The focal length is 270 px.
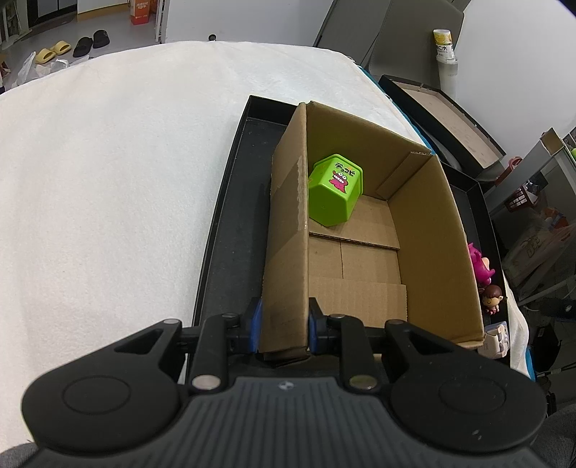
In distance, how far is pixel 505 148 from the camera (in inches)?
25.97

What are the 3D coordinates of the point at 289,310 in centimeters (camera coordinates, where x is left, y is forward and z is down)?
(-0.3, 13.9, 3.7)

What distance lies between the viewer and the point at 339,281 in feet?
0.796

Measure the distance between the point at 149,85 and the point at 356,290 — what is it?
40.8 centimetres

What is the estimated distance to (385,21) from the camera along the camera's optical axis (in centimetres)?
54.6

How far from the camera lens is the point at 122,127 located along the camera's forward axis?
0.276 metres

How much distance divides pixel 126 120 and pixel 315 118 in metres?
0.248

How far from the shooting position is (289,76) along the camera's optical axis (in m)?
0.428

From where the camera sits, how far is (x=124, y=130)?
27.3 cm

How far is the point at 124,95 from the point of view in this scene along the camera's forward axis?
302mm

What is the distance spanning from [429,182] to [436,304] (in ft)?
0.415

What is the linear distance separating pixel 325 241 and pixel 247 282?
0.298 ft

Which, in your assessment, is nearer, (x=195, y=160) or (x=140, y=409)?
(x=140, y=409)

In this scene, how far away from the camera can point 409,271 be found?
261 millimetres

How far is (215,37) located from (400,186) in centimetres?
148.2

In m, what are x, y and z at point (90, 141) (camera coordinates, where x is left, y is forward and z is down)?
(0.241, 0.252, -0.124)

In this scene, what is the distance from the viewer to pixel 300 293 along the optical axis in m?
0.132

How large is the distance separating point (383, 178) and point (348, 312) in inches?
6.20

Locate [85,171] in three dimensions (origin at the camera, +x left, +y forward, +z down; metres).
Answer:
(0.225, 0.234, -0.078)

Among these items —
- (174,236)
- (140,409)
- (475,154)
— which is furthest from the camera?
(475,154)

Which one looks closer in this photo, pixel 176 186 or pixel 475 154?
pixel 176 186

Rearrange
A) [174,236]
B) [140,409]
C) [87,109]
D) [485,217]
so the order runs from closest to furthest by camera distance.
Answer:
[140,409]
[174,236]
[87,109]
[485,217]
